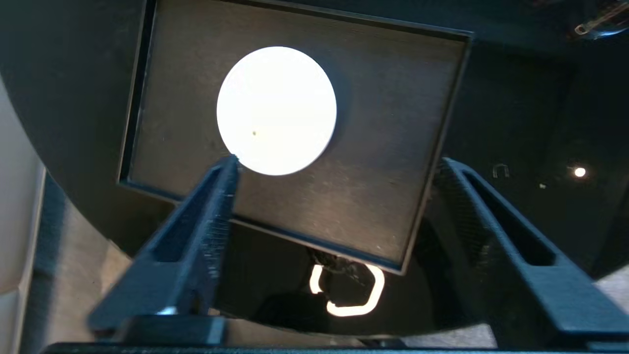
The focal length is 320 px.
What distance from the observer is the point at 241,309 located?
391 millimetres

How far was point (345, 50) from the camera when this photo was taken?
334 mm

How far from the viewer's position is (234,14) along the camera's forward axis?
0.359 metres

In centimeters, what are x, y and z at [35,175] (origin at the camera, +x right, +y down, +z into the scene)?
(-73.1, -1.3, 81.7)

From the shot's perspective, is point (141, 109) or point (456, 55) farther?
point (141, 109)

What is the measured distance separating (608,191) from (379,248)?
22.0 centimetres

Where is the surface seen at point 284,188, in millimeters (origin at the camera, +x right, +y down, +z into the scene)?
(-36, 9, 364)

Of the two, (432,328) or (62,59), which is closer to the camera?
(432,328)

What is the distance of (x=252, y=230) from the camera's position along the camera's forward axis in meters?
0.380

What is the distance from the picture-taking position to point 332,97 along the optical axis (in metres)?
0.300

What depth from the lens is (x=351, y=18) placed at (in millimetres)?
326

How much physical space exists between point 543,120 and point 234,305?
1.297 ft

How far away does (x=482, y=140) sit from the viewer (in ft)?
1.031

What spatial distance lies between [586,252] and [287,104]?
0.323 meters

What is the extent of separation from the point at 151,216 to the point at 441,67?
38.3 centimetres

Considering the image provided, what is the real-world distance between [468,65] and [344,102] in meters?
0.127

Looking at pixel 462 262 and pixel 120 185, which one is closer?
pixel 462 262

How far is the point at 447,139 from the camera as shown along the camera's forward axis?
1.056 ft

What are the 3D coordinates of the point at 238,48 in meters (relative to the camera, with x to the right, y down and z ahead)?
(-0.089, -0.150, 0.361)

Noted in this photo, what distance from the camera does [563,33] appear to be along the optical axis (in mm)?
292

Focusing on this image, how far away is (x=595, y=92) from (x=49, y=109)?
25.46 inches
